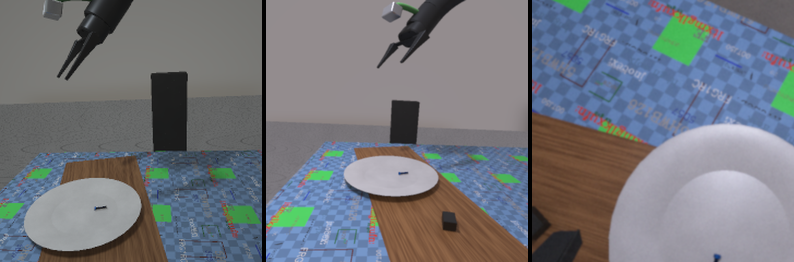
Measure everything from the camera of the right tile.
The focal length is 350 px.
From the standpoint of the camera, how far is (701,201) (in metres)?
0.378

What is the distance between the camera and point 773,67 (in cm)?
40.5

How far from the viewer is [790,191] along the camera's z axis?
1.153 ft

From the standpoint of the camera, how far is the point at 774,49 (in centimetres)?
41.1

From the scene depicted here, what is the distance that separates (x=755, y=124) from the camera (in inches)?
15.40
